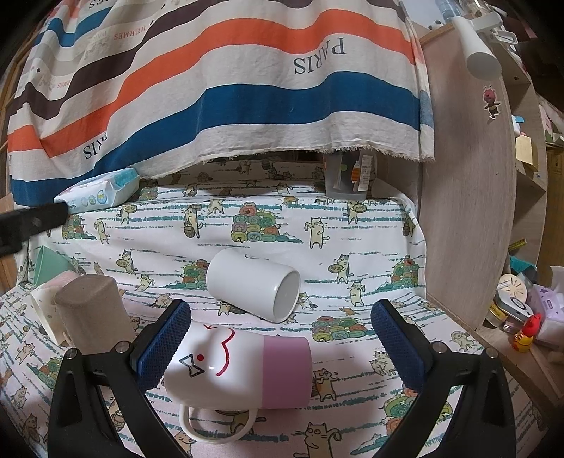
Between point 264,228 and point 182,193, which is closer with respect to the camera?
point 264,228

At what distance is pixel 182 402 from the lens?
0.373 ft

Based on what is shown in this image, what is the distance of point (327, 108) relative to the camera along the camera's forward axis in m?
0.276

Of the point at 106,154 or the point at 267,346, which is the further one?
the point at 106,154

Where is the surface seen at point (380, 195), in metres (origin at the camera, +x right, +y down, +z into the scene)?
(0.186, -0.081, 0.374)

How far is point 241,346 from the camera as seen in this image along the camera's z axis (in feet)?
0.465

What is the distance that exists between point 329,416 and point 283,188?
37.6 centimetres

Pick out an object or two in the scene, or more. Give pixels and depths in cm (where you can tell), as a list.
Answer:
- plain white cup [253, 289]: 26.4 cm
- striped cloth [212, 87]: 24.8 cm
- clear container [348, 176]
- pink band [287, 373]
- taupe cup [91, 313]

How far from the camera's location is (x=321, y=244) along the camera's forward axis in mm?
354

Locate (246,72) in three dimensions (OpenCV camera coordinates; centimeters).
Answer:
(-5.3, -24.6, 25.0)

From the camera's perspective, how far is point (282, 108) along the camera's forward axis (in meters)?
0.306

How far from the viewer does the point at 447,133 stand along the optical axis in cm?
25.4

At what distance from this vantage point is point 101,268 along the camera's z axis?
0.326 m

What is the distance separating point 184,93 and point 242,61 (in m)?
0.119

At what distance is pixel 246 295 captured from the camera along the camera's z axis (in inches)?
10.62

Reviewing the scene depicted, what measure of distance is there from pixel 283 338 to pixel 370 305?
0.248 metres

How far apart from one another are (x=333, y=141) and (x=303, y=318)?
0.253 meters

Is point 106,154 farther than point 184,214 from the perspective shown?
Yes
